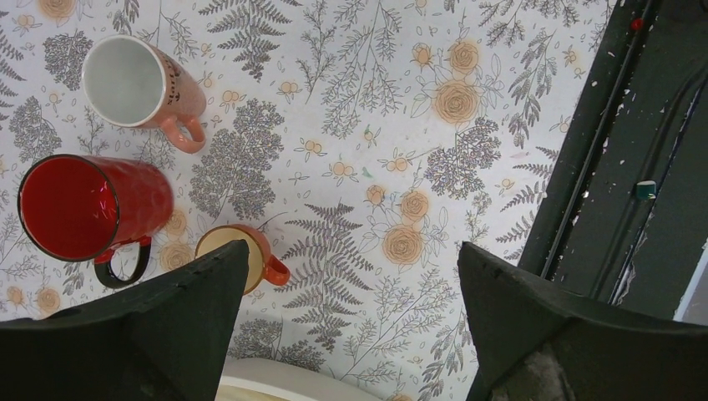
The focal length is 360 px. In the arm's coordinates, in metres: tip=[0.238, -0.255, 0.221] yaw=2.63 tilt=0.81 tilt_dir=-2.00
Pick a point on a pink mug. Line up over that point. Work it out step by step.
Pink mug: at (142, 83)
Going straight down, the gripper lands at: (369, 209)
Gap right in the picture ≈ -0.197 m
Gap up in the picture ≈ 0.111 m
Picture right, in the arm's axes = (cos(yaw), sin(yaw)) = (cos(2.63), sin(2.63)) = (-0.872, 0.490)
Picture up, in the arm's axes = (-sin(yaw), cos(yaw)) = (-0.490, -0.872)
Move = gap right × picture right + gap up × picture up = -0.197 × (-0.872, 0.490) + 0.111 × (-0.490, -0.872) = (0.117, -0.193) m
Target = tip + move = (0.238, -0.255) + (0.117, -0.193) = (0.355, -0.448) m
Distance to move = √(0.117² + (-0.193)²) = 0.226 m
Already lined up (within 0.02 m)? 0.226 ≥ 0.02, so no
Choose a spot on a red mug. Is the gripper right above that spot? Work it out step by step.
Red mug: at (83, 209)
Going straight down, the gripper lands at: (369, 209)
Gap right in the picture ≈ -0.273 m
Gap up in the picture ≈ -0.001 m
Picture right, in the arm's axes = (cos(yaw), sin(yaw)) = (cos(2.63), sin(2.63)) = (-0.872, 0.490)
Picture up, in the arm's axes = (-sin(yaw), cos(yaw)) = (-0.490, -0.872)
Move = gap right × picture right + gap up × picture up = -0.273 × (-0.872, 0.490) + (-0.001) × (-0.490, -0.872) = (0.239, -0.133) m
Target = tip + move = (0.238, -0.255) + (0.239, -0.133) = (0.477, -0.388) m
Distance to move = √(0.239² + (-0.133)²) = 0.274 m
Lined up (within 0.02 m)? 0.274 ≥ 0.02, so no
